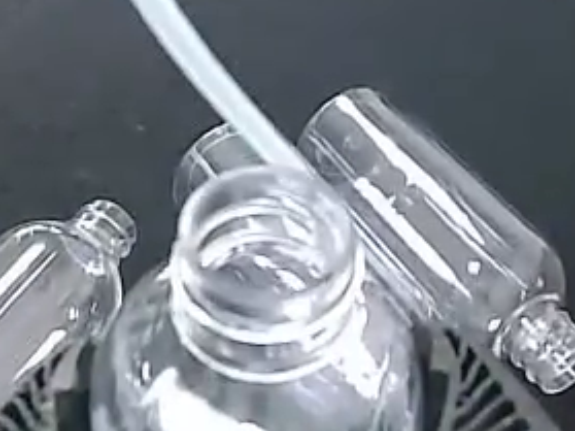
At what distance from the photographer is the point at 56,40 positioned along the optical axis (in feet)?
1.202

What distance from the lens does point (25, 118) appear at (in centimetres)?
33.5

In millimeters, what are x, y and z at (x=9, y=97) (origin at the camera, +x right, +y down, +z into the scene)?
(-102, -43, 343)

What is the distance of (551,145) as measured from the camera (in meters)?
0.324

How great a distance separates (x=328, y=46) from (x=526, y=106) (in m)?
0.079

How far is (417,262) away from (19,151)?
5.79 inches

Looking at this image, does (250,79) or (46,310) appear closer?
(46,310)

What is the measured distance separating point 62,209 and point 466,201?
130 millimetres

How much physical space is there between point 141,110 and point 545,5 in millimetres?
171

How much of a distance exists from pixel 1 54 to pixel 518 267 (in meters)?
0.217

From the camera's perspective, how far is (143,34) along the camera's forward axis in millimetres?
369

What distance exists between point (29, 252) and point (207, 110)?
0.099 m

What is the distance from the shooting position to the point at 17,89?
0.346 meters

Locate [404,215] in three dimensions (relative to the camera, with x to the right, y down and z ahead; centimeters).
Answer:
(3.3, 0.0, 26.6)

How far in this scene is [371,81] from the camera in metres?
0.348

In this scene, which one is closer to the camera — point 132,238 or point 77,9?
point 132,238

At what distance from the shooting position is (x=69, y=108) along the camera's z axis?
0.339 m

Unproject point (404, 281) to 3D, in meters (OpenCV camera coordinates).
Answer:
(0.033, 0.018, 0.260)

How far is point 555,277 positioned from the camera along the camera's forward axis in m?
0.253

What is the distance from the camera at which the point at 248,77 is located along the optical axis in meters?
0.351
